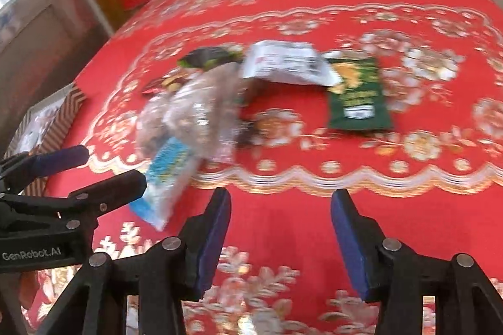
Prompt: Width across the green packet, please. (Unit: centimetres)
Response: 4.7 cm

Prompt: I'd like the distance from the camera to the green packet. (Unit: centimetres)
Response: 19.7 cm

